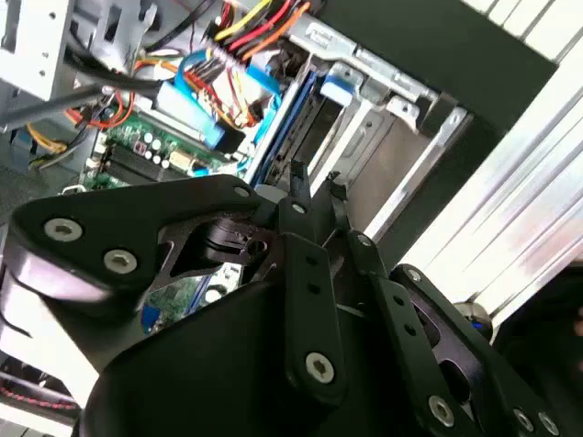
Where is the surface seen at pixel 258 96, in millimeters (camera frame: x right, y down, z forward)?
(-31, -113, 336)

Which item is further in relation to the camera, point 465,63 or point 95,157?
point 95,157

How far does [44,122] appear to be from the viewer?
0.360 meters

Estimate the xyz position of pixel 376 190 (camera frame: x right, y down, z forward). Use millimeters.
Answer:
(70, -23, 296)

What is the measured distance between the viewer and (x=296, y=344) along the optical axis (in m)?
0.066

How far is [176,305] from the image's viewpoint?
0.452m

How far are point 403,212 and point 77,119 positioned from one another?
0.928 ft

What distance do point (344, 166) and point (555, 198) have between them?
22.3cm

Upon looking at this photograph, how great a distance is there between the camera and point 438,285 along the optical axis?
0.436 metres

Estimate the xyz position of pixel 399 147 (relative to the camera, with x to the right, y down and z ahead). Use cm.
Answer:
(8.7, -5.7, 29.0)

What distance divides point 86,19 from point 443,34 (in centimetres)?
30.0

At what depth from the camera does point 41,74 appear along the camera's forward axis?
189 mm

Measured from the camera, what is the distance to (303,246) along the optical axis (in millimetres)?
95

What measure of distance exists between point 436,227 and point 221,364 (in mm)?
378

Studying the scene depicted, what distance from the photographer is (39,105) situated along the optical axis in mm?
245

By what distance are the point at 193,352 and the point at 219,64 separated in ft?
0.833

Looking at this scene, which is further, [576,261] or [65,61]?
[576,261]

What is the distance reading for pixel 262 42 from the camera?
0.537 feet

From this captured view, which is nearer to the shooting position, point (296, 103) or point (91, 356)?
point (91, 356)

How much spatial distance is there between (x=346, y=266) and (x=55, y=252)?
86 mm

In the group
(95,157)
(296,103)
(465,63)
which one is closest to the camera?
(465,63)

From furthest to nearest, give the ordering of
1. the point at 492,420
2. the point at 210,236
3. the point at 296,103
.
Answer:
1. the point at 296,103
2. the point at 210,236
3. the point at 492,420

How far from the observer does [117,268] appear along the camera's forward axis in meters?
0.067
